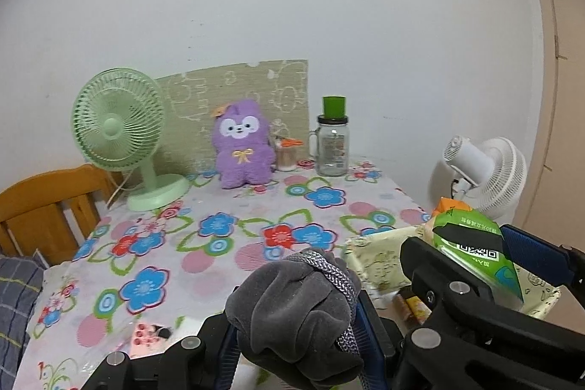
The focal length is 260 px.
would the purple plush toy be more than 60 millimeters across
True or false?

True

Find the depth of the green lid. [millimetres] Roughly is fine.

Relative to the camera, the green lid sits at a depth of 529 millimeters.

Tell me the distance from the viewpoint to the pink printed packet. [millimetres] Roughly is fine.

In this image, the depth of the pink printed packet is roughly 234 millimeters.

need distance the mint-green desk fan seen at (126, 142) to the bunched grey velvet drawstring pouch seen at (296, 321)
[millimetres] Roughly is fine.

From the mint-green desk fan to the bunched grey velvet drawstring pouch it is 496 millimeters.

